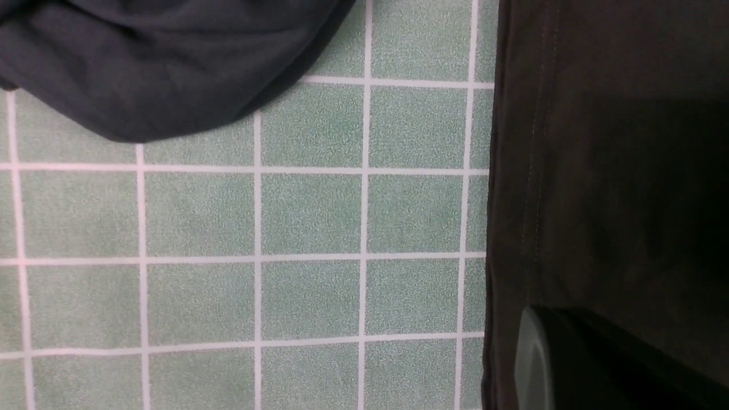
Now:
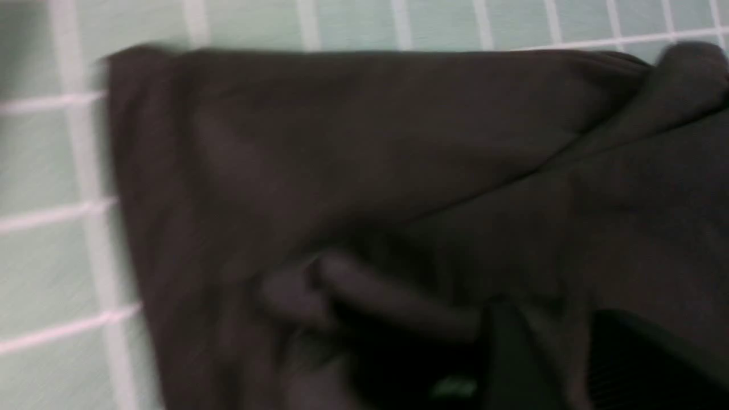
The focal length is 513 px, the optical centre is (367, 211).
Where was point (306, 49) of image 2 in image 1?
out of view
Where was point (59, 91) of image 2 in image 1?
out of view
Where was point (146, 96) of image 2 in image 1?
out of view
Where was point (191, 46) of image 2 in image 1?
out of view
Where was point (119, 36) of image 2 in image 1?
out of view
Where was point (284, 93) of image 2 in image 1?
out of view
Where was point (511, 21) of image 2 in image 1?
out of view
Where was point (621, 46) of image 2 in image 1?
out of view
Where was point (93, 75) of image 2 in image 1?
out of view
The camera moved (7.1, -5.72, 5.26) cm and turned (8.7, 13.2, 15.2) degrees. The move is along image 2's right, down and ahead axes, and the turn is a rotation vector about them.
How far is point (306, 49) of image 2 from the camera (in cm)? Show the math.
In image 1: out of view, so can't triangulate
Depth ≈ 22.2 cm
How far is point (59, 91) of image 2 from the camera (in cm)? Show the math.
In image 1: out of view, so can't triangulate
Depth ≈ 18.6 cm
